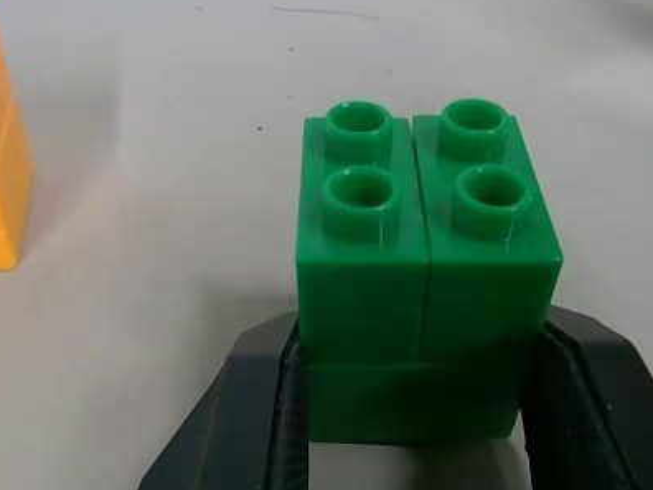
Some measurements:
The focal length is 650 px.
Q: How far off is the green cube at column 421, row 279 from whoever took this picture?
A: ~8.0cm
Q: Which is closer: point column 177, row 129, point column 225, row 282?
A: point column 225, row 282
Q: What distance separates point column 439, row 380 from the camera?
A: ~9.2cm
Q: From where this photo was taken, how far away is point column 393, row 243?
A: ~8.1cm
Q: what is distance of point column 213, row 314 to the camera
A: ~12.2cm
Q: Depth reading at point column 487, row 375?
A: ~9.1cm
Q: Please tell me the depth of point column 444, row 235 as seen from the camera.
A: ~8.1cm
